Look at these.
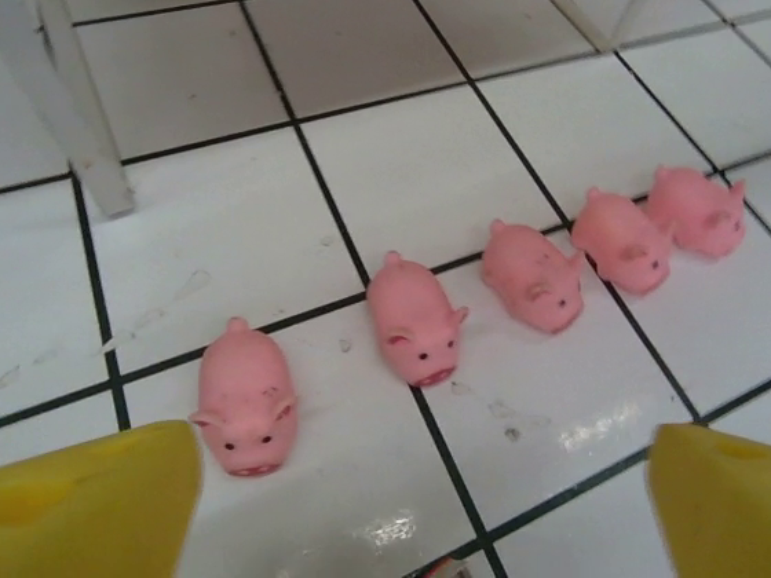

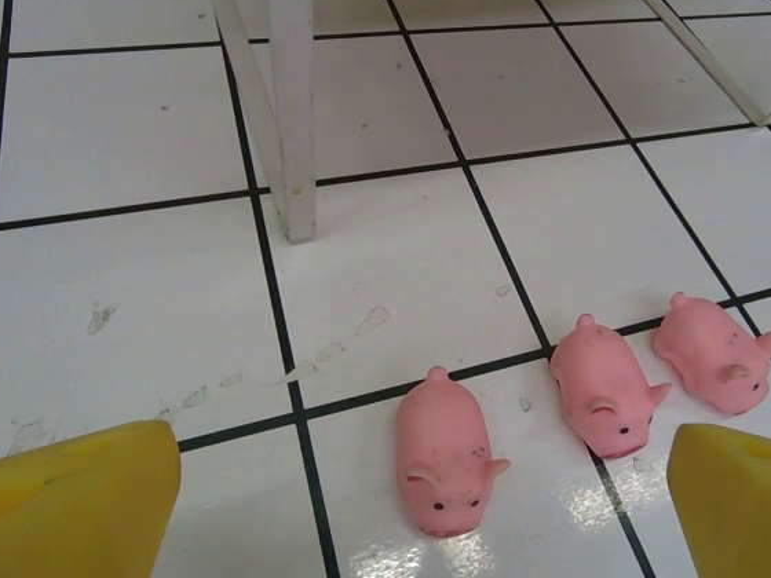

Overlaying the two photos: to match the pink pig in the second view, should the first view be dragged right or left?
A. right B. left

A.

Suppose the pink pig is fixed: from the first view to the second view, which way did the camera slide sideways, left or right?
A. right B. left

B.

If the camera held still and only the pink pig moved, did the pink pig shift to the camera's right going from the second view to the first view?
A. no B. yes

A.

